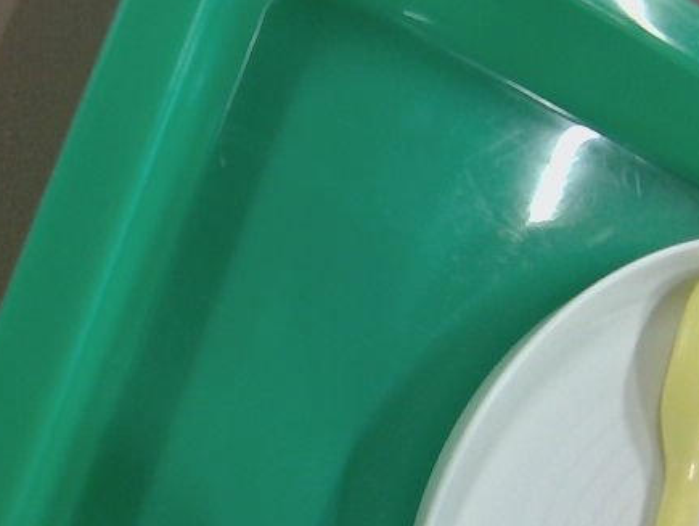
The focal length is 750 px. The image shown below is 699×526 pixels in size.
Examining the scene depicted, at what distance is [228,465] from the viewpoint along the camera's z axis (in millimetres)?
163

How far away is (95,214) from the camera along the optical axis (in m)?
0.127

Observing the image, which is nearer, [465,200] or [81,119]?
[81,119]

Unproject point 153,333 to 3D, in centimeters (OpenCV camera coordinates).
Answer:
(-4.1, 1.5, 15.8)

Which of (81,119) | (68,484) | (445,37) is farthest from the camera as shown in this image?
(445,37)

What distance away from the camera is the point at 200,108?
15.5 cm

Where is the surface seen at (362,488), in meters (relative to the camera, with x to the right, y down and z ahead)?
(0.003, 0.053, 0.174)

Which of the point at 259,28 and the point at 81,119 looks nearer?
the point at 81,119

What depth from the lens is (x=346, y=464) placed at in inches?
6.78

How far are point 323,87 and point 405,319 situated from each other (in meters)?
0.057

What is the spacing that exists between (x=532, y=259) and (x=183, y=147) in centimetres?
9.0

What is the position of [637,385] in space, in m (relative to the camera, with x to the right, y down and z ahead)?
(0.074, 0.031, 0.191)

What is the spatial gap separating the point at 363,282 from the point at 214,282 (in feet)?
0.113

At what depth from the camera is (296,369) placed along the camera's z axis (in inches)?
6.63

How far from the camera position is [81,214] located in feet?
0.413

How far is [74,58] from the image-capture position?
15.5 centimetres

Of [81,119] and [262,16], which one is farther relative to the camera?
[262,16]

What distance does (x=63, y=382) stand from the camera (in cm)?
12.5

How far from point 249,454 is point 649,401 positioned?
0.104m

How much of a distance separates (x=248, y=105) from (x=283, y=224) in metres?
0.027

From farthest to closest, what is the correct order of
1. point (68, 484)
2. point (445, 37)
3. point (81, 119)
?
point (445, 37)
point (68, 484)
point (81, 119)

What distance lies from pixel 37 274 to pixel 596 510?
14.4 cm

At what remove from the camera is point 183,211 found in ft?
0.523
